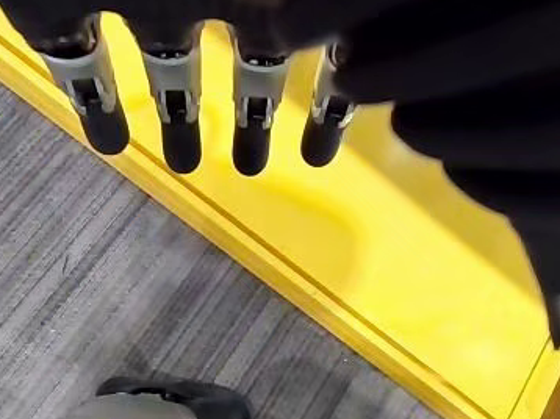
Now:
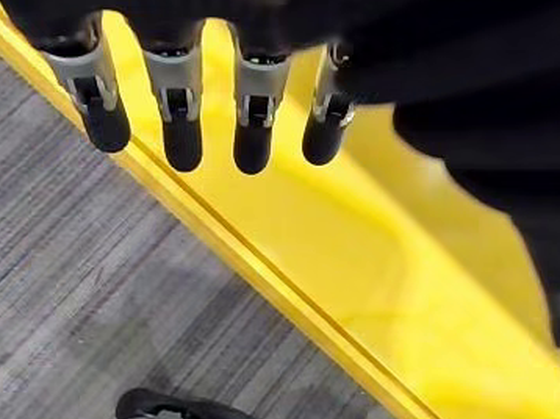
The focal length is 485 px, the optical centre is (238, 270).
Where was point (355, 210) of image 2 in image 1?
hidden
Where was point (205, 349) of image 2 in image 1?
[181, 328]
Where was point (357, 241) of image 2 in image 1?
[314, 187]
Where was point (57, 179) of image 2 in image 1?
[15, 169]
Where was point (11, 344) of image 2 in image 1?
out of view
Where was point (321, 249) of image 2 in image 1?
[278, 197]
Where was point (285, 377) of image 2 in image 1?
[265, 350]
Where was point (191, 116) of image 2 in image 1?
on the gripper
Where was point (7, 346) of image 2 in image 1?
out of view
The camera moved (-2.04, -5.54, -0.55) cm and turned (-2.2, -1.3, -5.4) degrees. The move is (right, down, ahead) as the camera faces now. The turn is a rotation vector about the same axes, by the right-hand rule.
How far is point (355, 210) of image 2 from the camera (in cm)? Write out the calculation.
In image 1: hidden, so can't triangulate
Depth by eye ≈ 41.5 cm
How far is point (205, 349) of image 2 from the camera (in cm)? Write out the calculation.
In image 1: (181, 328)
Lens distortion: small
Corrected for the turn = (181, 328) rotated by (2.2, 1.3, 5.4) degrees = (188, 304)
Disparity in y = 304 - 349 = -45 px
Pixels from centre = 304 - 270 = 34 px
Depth = (focal length · move down - pixels from centre · move ahead) / disparity = (485 · (-5.54) - 34 · (-0.55)) / (-45) = (-2686.9 - (-18.7)) / (-45) = -2668.2 / (-45) = 59.3 cm
